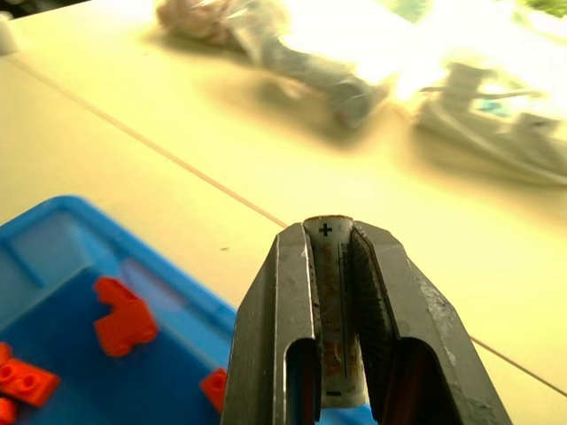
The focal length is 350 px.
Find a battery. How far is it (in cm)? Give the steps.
Pixel: (343, 382)
Edges: (327, 216), (343, 406)
Span in the image = sqrt((343 - 327)^2 + (406 - 216)^2) = 191 px
True span ≈ 4.5 cm
Distance from the camera = focal length * true span / span in the image = 350 * 4.5 / 191 = 8.2 cm
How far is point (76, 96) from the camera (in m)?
0.375
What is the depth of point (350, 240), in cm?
8.9
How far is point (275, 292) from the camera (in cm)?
6.6
